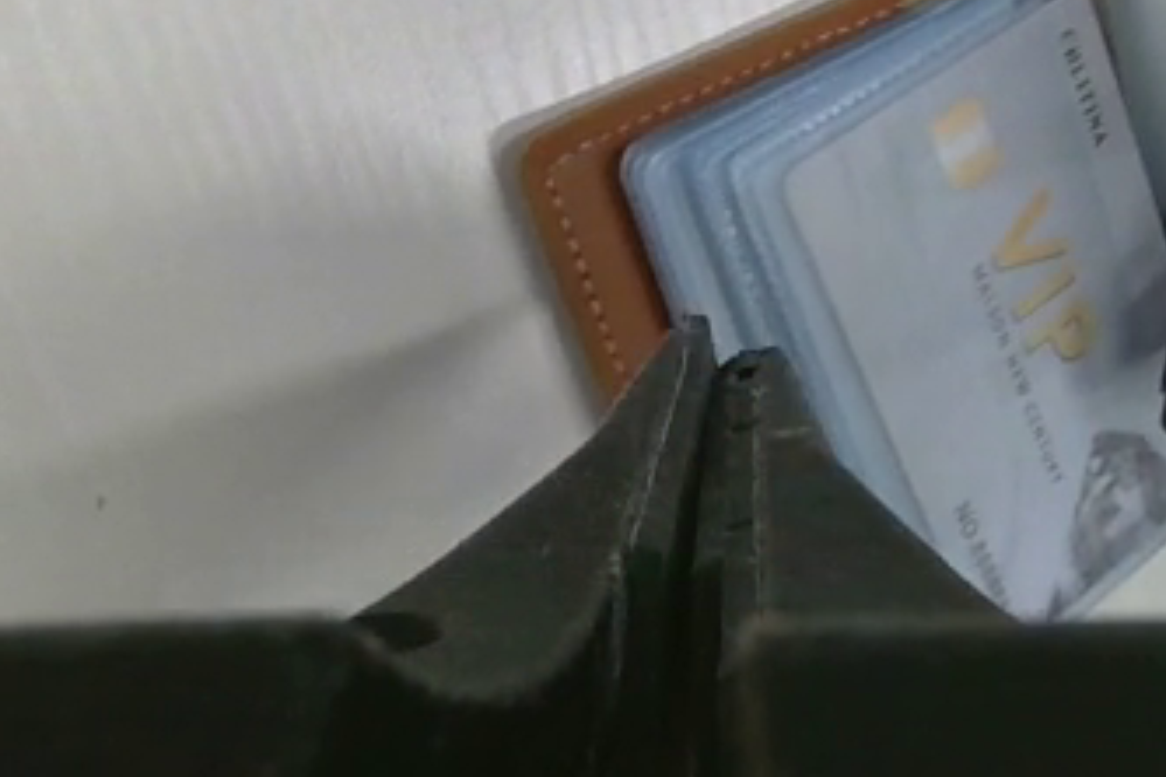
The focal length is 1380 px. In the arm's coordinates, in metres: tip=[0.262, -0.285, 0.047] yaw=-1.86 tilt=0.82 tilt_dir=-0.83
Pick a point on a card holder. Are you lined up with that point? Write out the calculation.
Card holder: at (565, 169)
Spot straight below the gripper: (635, 318)
Error right in the picture ≈ -0.008 m
Error up in the picture ≈ 0.020 m
Picture right, in the arm's axes = (cos(yaw), sin(yaw)) = (cos(-1.86), sin(-1.86)) = (-0.285, -0.958)
Picture up, in the arm's axes = (-sin(yaw), cos(yaw)) = (0.958, -0.285)
Move = error right × picture right + error up × picture up = -0.008 × (-0.285, -0.958) + 0.020 × (0.958, -0.285) = (0.021, 0.002) m
Goal = tip + move = (0.262, -0.285) + (0.021, 0.002) = (0.283, -0.283) m
Distance to move = √(0.021² + 0.002²) = 0.021 m
Lined up (within 0.02 m)? 0.021 ≥ 0.02, so no
